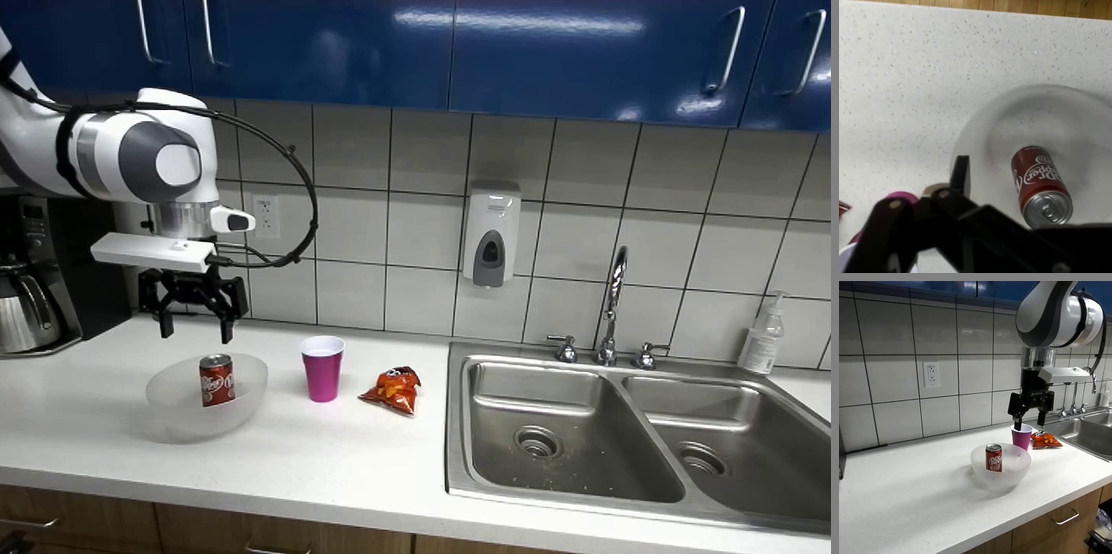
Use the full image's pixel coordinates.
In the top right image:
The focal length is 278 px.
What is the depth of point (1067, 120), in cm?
37.0
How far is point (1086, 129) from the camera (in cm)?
37.4
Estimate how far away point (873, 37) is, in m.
0.320
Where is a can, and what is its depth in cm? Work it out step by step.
Position in the image: (1037, 170)
Edges: (1017, 191), (1062, 181)
Apparent span = sqrt((1062 - 1017)^2 + (191 - 181)^2) = 46 px
Physical span: about 5.0 cm
Distance = focal length * physical span / apparent span = 278 * 5.0 / 46 = 30.2 cm
